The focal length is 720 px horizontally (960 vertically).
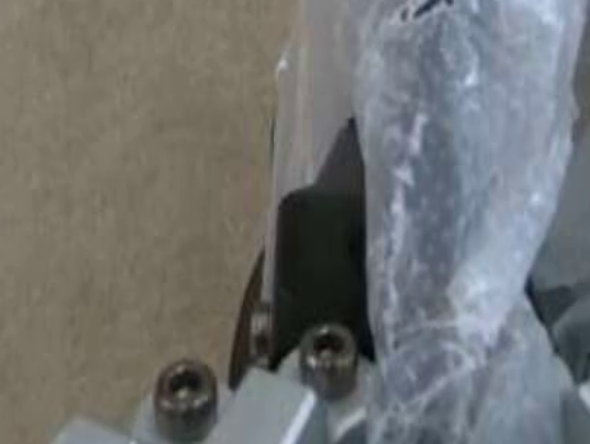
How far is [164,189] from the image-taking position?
0.411 meters

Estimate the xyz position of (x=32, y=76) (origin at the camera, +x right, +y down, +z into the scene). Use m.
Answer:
(-0.157, -0.066, 0.426)

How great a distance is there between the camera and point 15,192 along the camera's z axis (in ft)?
1.322

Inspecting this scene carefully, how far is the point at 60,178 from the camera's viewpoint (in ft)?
1.340

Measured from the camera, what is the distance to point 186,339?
0.386 metres

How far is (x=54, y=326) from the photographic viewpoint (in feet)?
1.253

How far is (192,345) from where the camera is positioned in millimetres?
385

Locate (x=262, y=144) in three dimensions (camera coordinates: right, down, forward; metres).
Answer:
(-0.018, -0.036, 0.427)

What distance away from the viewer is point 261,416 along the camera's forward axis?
0.086 m

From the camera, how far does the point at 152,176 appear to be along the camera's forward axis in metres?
0.413

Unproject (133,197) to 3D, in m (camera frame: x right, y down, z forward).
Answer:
(-0.091, -0.011, 0.409)

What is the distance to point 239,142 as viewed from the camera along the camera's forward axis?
0.425 metres
